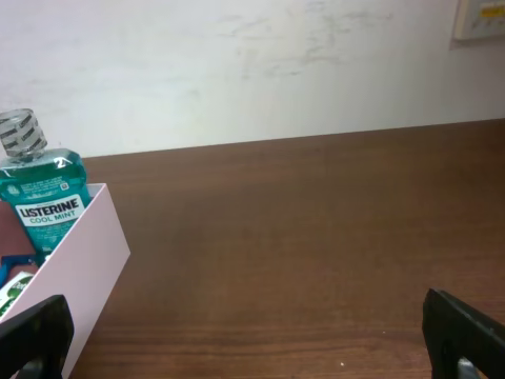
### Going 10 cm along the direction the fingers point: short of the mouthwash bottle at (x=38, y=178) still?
yes

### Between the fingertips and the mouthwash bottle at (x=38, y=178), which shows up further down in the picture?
the fingertips

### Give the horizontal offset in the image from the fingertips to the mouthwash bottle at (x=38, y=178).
6.9 in left

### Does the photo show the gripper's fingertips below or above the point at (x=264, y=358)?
above

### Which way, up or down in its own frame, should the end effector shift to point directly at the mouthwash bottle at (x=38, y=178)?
down

